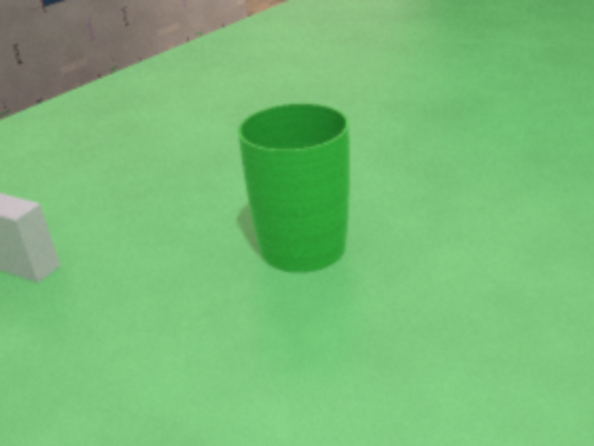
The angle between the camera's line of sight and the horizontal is 33 deg.
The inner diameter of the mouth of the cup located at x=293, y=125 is 4.4 centimeters.
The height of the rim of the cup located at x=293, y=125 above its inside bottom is 5.9 centimeters.
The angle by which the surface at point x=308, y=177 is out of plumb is 1 deg.
